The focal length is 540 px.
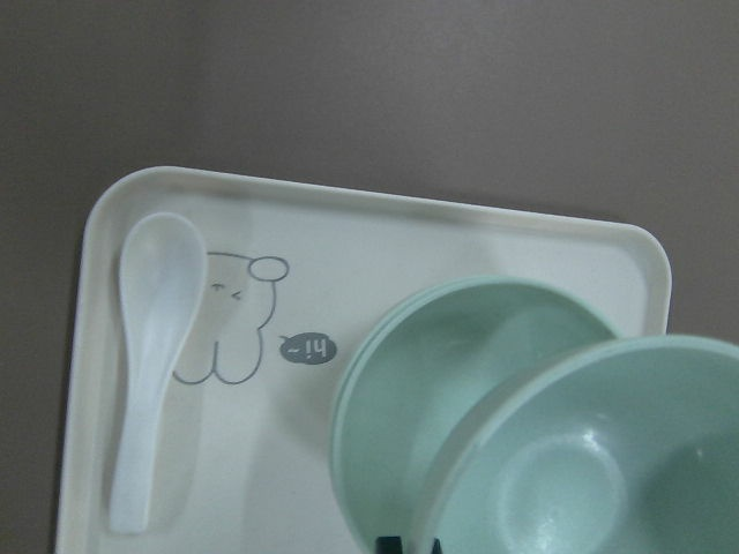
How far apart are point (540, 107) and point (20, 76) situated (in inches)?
9.90

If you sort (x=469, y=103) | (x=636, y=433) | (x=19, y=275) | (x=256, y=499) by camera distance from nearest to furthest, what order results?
(x=636, y=433), (x=19, y=275), (x=256, y=499), (x=469, y=103)

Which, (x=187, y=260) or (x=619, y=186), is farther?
(x=619, y=186)

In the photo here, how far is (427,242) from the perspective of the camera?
28.0 cm

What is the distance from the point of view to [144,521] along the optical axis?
24.3 cm

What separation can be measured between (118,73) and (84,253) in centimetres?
8.1

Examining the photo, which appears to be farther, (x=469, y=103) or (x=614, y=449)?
(x=469, y=103)

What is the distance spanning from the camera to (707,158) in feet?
1.065

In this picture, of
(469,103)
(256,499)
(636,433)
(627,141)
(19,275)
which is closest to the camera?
(636,433)

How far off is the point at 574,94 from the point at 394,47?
10.6cm

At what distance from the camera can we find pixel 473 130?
0.932 ft

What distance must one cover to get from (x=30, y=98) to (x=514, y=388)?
0.230m

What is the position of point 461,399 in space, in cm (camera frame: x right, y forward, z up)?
(4.5, 26.8, -6.0)

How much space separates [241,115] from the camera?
0.253 m

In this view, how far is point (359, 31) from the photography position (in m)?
0.265

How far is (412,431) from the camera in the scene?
10.25 inches

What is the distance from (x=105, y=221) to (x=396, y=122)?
0.475ft

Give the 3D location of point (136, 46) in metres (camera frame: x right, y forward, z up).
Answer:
(-0.104, 0.240, 0.104)

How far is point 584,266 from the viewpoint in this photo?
0.306m

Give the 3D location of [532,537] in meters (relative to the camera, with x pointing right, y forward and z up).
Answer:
(0.061, 0.201, -0.097)

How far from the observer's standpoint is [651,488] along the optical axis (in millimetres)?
205

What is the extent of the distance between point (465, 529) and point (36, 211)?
219mm
